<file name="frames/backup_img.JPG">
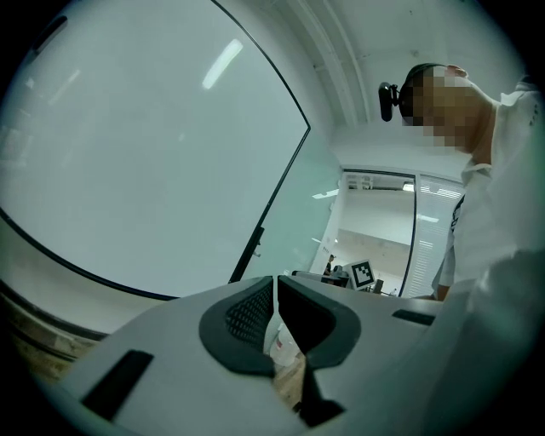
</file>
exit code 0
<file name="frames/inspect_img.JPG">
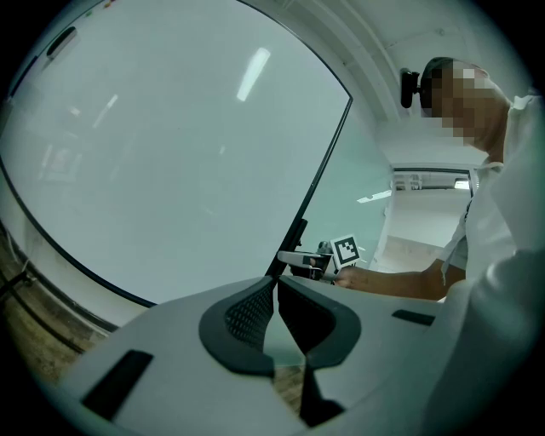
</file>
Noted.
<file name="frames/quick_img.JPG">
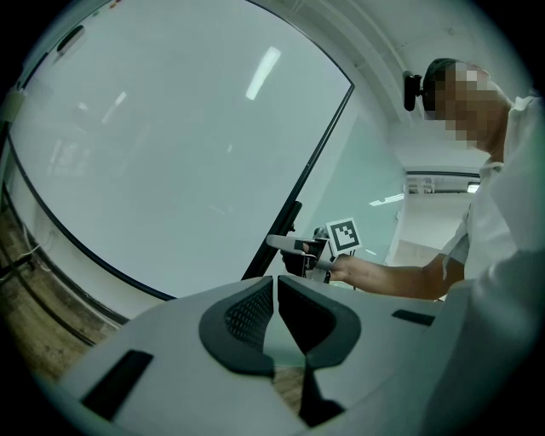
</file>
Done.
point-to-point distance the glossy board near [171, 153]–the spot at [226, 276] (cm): 26.8
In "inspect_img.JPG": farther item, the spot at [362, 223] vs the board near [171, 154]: spot at [362, 223]
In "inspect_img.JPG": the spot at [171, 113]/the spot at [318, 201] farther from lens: spot at [318, 201]
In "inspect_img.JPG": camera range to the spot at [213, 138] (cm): 20.0
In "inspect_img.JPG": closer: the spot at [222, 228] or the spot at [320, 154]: spot at [222, 228]
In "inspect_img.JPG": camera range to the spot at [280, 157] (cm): 27.5
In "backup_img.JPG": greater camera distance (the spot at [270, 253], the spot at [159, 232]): spot at [270, 253]
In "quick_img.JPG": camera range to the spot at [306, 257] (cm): 25.5
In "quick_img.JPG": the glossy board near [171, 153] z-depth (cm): 18.0
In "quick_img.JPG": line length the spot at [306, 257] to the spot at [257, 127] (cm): 29.0
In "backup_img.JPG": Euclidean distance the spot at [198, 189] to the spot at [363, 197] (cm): 276.8
